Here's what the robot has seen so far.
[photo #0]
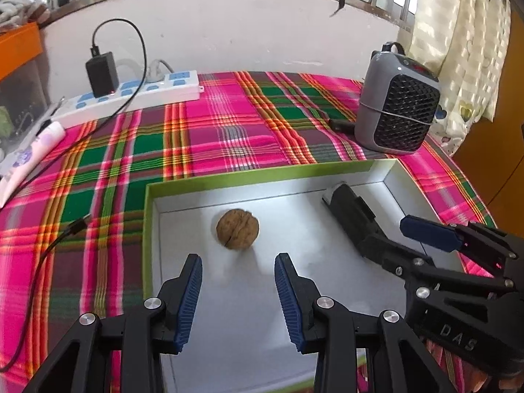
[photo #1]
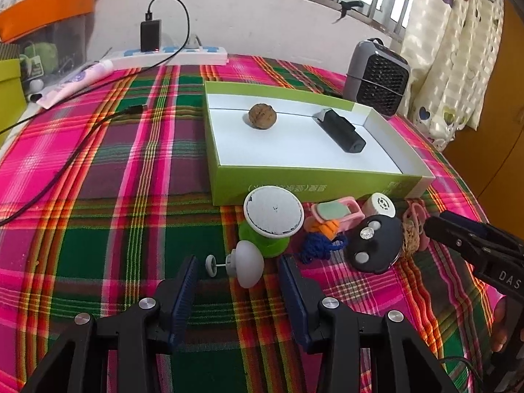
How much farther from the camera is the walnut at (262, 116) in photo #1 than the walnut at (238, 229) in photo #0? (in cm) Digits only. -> 6.2
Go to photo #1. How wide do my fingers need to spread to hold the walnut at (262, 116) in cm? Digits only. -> 3.0
